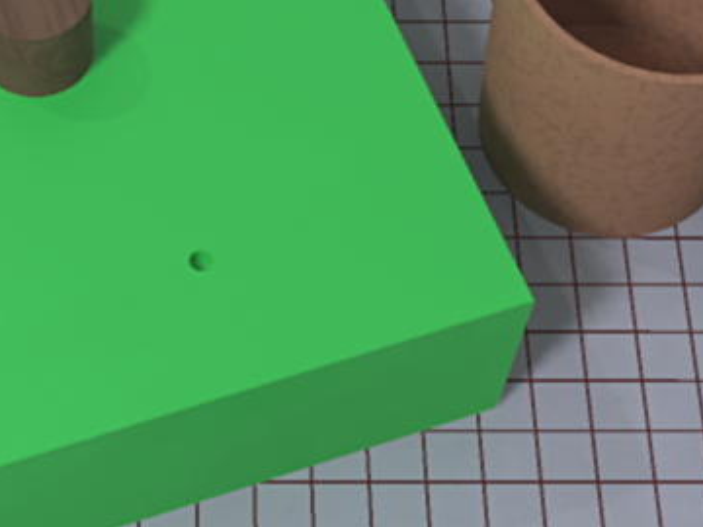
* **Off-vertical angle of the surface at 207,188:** 90°
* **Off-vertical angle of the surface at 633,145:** 3°
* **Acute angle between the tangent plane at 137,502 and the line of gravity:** 0°
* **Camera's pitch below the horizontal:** 58°
